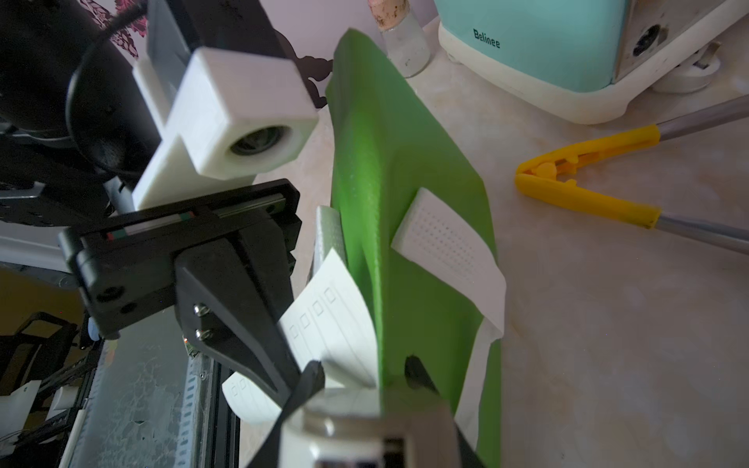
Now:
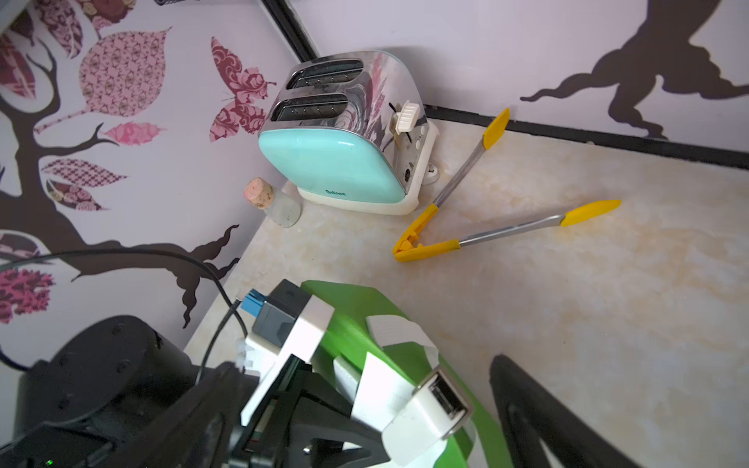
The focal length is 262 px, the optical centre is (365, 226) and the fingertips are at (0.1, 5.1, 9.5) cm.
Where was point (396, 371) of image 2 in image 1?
[369, 309]
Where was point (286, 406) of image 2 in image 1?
[195, 232]
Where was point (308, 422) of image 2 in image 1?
[201, 278]
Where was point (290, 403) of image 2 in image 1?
[203, 232]
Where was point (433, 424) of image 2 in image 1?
out of view
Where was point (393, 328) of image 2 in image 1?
[451, 248]
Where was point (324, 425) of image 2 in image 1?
[223, 300]
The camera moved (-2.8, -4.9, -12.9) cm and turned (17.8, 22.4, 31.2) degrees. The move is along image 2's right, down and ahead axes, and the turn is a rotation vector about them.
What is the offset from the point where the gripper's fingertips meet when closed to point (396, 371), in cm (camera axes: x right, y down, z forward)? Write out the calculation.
Same point in image 1: (369, 309)
Lens distortion: small
Corrected for the turn = (369, 309) rotated by (-17.8, -22.4, -31.2) degrees = (337, 427)
Parallax in x = 337 - 396 = -59 px
Pixels from centre = 337 - 365 = -28 px
Depth = (focal length * move right - pixels from centre * move ahead) / parallax = (262 * (-2.8) - (-28) * (-12.9)) / (-59) = (-733.6 - 361.2) / (-59) = -1094.8 / (-59) = 18.6 cm
Right of the camera ~ 2.2 cm
Down from the camera ~ 9.6 cm
From the fingertips = (right, down, depth) - fingertips = (2.2, 9.6, 18.6) - (0.1, 5.1, 9.5) = (2.1, 4.5, 9.1) cm
Between the fingers? no
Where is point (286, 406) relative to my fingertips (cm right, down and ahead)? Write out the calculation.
Same point in image 1: (195, 232)
Lens distortion: small
Corrected for the turn = (195, 232) rotated by (-17.8, -22.4, -31.2) degrees = (24, 530)
Parallax in x = 24 - 286 = -262 px
Pixels from centre = 24 - 365 = -341 px
Depth = (focal length * move right - pixels from centre * move ahead) / parallax = (262 * (-2.8) - (-341) * (-12.9)) / (-262) = (-733.6 - 4398.9) / (-262) = -5132.5 / (-262) = 19.6 cm
Right of the camera ~ -5.9 cm
Down from the camera ~ 12.5 cm
From the fingertips = (right, down, depth) - fingertips = (-5.9, 12.5, 19.6) - (0.1, 5.1, 9.5) = (-6.0, 7.4, 10.1) cm
Between the fingers? no
